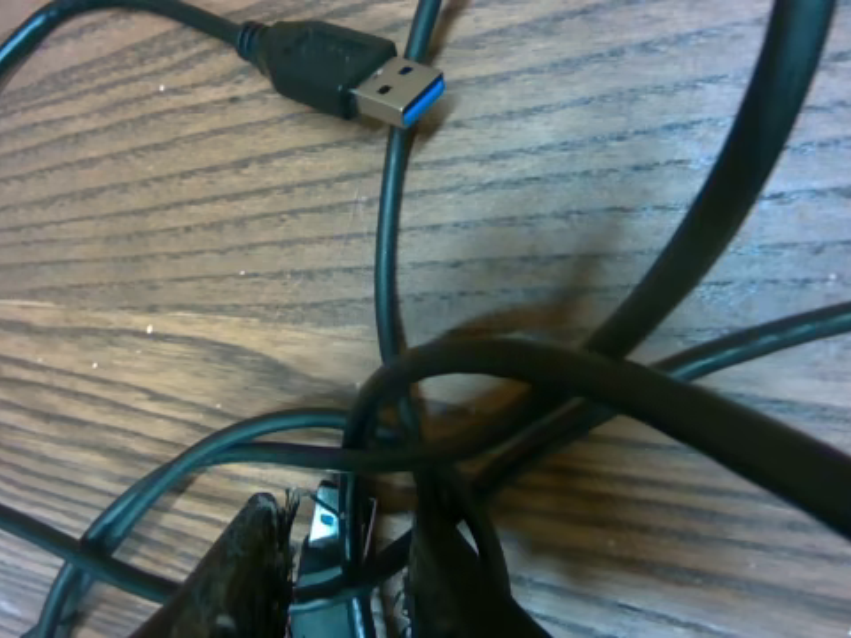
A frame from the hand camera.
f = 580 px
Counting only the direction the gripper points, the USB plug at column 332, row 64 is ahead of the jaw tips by 50 mm.
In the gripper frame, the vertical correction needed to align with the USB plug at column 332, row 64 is 69 mm up.
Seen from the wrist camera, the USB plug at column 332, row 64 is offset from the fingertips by 5 mm left.
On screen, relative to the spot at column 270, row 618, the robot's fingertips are higher.
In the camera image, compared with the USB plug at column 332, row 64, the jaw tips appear lower.
